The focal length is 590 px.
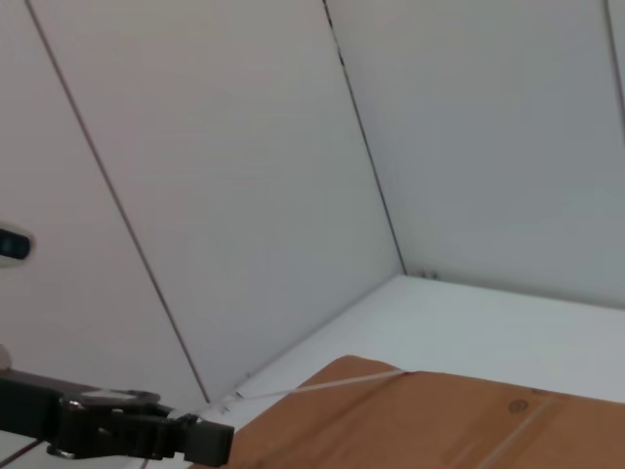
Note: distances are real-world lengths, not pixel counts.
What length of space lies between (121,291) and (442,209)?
48.9 centimetres

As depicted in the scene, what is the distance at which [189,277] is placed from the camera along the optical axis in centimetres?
85.7

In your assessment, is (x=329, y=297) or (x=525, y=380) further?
(x=329, y=297)

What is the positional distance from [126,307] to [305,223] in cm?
30.4

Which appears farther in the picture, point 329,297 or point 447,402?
point 329,297

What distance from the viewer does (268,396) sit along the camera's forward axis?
82.6 centimetres

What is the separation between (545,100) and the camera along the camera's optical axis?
0.70m

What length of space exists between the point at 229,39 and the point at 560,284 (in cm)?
57.2

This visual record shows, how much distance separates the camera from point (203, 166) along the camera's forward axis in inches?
33.45

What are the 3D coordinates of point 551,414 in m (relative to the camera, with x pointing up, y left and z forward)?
(-0.171, -0.222, 0.571)

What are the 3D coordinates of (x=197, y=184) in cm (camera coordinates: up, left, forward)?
(7.4, 17.4, 84.8)

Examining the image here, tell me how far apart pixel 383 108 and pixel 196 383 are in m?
0.51

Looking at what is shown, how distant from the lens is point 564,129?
695mm

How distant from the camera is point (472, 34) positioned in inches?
29.13

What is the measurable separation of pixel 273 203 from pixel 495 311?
364 mm

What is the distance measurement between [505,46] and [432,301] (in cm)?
39.0

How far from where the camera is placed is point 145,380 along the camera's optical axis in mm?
838

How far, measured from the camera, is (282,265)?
3.091ft

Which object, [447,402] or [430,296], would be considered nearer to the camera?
[447,402]

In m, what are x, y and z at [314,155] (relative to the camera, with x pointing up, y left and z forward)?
(0.129, 0.007, 0.953)

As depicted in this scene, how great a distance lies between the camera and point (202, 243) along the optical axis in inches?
33.93
